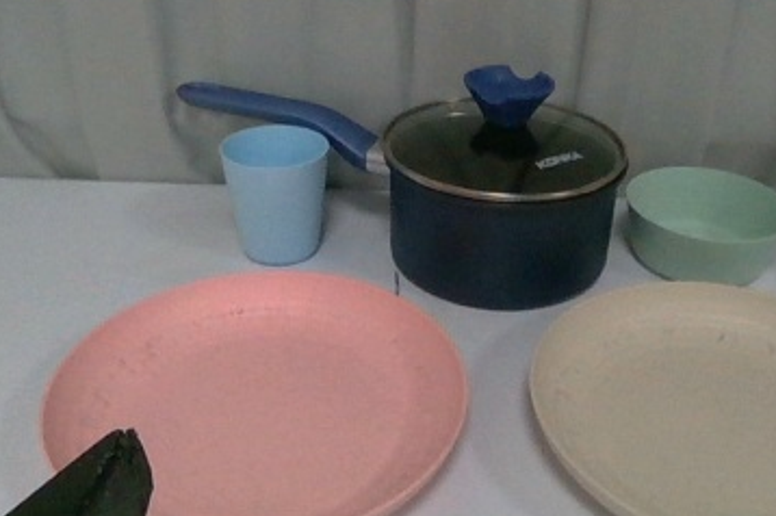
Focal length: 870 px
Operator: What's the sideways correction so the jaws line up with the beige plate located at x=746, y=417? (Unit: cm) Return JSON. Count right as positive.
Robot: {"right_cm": 18.5}
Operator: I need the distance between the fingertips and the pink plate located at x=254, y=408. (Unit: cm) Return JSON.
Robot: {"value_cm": 40.6}
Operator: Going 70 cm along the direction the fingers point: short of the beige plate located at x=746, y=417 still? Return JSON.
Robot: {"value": false}
